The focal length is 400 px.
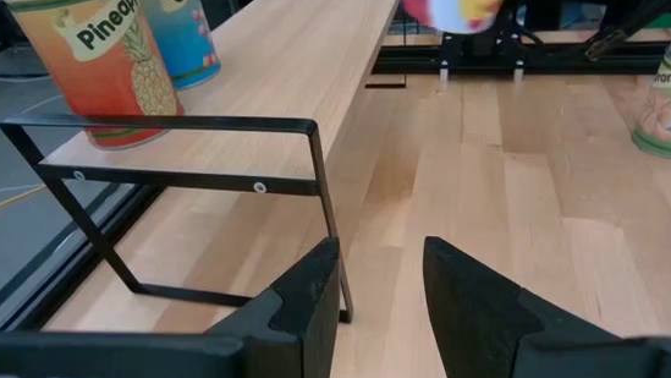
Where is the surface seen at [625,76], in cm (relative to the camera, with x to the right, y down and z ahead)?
(41.6, -16.1, 55.2)

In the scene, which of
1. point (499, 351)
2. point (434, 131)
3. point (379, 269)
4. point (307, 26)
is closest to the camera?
point (499, 351)

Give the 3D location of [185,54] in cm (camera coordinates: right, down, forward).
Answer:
(-12.1, -10.9, 31.9)

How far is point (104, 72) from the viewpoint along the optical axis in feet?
0.779

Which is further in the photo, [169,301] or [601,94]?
[601,94]

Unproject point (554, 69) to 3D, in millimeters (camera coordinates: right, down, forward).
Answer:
(325, -178, 574)

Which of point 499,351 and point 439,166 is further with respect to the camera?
point 439,166

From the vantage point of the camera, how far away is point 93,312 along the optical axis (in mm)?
348

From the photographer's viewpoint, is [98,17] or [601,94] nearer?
[98,17]

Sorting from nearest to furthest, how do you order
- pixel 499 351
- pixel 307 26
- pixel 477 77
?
pixel 499 351 < pixel 307 26 < pixel 477 77

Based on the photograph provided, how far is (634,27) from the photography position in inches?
20.01

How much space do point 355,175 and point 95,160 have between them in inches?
10.58

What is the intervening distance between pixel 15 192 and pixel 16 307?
92.08 inches

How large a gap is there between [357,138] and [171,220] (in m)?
0.244

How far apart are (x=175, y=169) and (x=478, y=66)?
500 mm

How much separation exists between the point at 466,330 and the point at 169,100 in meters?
0.260

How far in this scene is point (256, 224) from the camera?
413 mm

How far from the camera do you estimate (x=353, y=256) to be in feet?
1.196

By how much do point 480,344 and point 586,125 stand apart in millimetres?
506

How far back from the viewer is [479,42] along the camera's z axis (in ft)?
1.911

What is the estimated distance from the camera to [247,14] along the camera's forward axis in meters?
0.483

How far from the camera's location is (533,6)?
0.797 metres

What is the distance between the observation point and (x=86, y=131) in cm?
27.2
